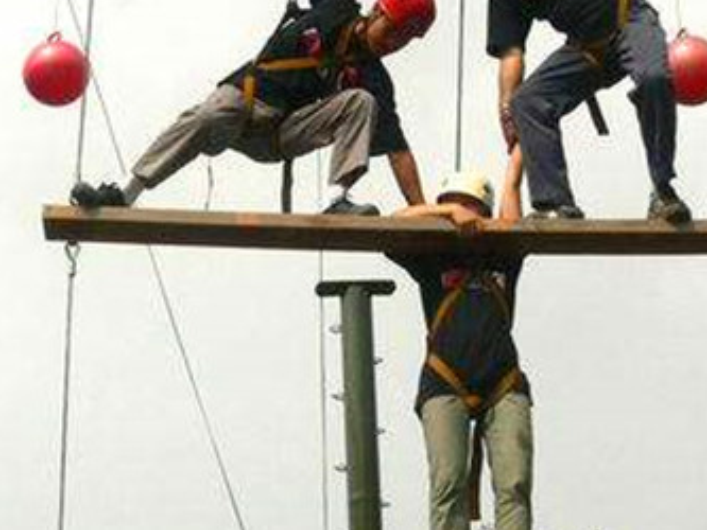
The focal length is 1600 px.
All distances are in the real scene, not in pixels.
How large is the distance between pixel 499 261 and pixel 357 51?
1207 mm

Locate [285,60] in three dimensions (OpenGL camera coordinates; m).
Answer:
(-0.29, 0.88, -6.86)

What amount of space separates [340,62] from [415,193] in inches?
25.9

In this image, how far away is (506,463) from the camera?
6122 mm

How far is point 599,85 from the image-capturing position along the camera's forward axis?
6857 millimetres

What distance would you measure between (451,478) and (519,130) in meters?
1.55

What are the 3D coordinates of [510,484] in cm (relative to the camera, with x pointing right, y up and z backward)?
(60, -84, -610)

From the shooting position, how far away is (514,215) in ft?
22.3

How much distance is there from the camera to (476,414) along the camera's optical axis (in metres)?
6.25

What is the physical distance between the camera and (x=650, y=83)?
6597 millimetres

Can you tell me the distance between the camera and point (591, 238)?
6.29m

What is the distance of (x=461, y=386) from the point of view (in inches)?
245

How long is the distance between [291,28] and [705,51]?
2204 millimetres

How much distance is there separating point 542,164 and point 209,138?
141 cm

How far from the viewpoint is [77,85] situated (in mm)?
7610

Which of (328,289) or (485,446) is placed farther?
(328,289)

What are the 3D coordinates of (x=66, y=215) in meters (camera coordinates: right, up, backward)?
(-1.09, 0.19, -6.09)

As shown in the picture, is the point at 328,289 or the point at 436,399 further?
the point at 328,289

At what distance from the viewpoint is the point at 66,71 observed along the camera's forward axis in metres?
7.58

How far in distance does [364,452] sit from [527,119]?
1.94 m
